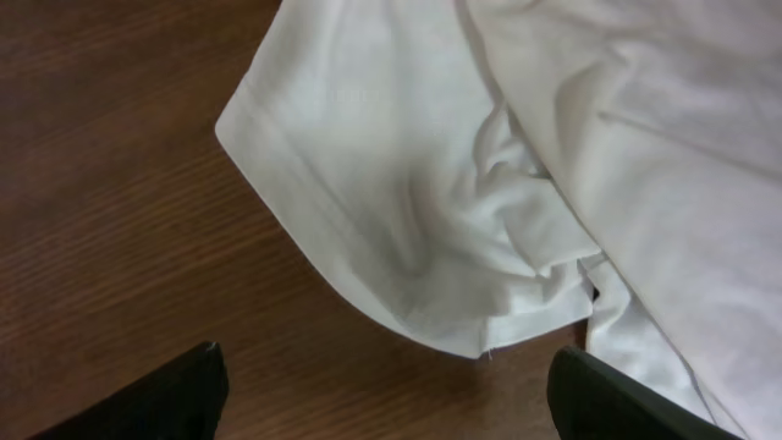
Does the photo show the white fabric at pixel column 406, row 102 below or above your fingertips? above
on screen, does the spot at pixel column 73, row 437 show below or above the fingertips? below
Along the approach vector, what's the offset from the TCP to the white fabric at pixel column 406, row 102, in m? 0.07 metres
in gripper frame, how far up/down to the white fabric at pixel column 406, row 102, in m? 0.05 metres up
